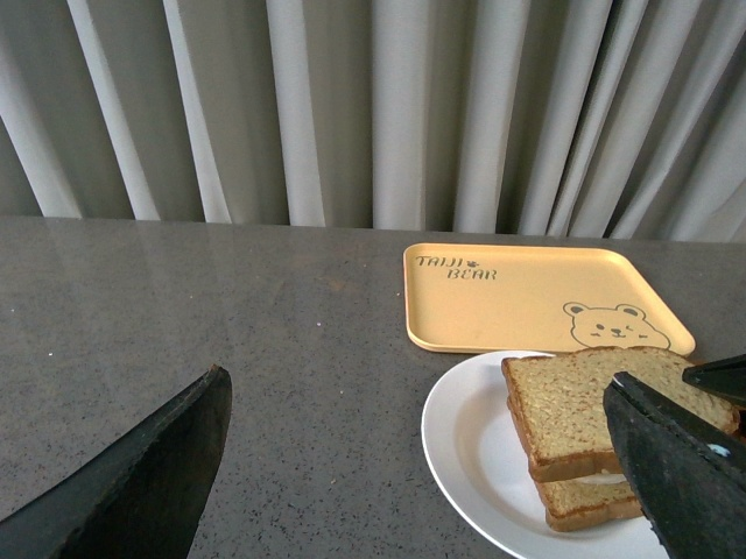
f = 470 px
(1) If only the left half of the picture were blacked out, would the top slice at (x=578, y=395) be mostly blacked out too?
Options: no | yes
Solution: no
(2) In the camera view, is neither 'the gripper is right of the top slice at (x=578, y=395)' nor 'the top slice at (x=578, y=395) is left of the gripper' false?
Options: no | yes
Solution: no
